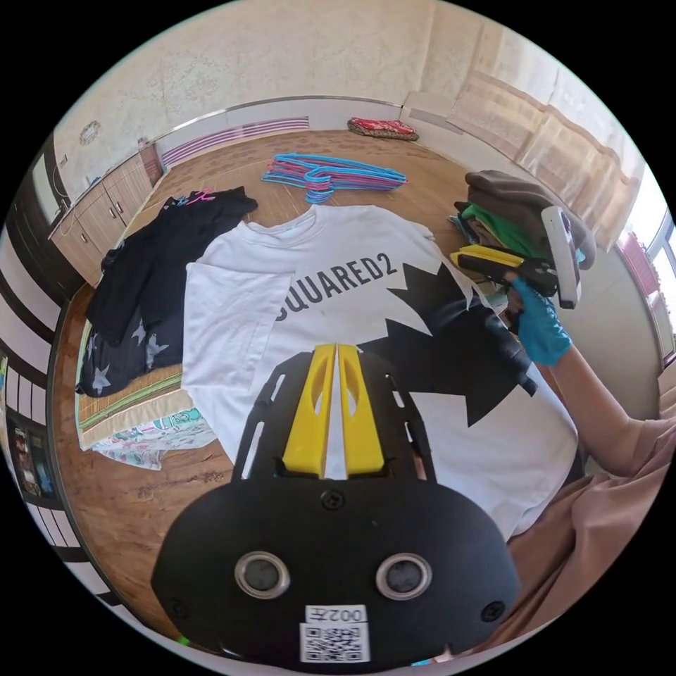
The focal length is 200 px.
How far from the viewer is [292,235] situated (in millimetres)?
413

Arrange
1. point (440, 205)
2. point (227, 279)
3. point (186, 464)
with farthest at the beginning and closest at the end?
point (440, 205) > point (227, 279) > point (186, 464)

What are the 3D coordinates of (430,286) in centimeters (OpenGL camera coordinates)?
(17.6, 11.5, -36.2)

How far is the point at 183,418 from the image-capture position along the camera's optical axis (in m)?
0.257

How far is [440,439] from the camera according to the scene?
0.802 feet

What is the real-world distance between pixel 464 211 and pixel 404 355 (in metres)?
0.467

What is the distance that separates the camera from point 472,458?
23.1 cm

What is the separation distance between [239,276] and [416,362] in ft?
1.178

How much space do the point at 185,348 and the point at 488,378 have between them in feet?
1.715

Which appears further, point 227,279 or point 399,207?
point 399,207

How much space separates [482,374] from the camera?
29.3cm

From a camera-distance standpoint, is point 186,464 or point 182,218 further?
point 182,218

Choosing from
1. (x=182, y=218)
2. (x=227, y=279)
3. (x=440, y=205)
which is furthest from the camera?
(x=440, y=205)

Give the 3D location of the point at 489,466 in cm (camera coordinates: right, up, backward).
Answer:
(22.9, -19.0, -22.3)

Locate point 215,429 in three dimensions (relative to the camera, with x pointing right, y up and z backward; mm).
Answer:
(-191, -128, -248)

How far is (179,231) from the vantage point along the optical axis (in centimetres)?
37.3

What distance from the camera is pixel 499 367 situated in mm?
298

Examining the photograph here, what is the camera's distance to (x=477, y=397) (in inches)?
10.86

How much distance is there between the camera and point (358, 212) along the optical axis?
1.520 ft

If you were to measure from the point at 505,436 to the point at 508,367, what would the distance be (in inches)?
5.14

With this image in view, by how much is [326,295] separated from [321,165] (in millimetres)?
478

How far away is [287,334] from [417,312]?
0.225 meters
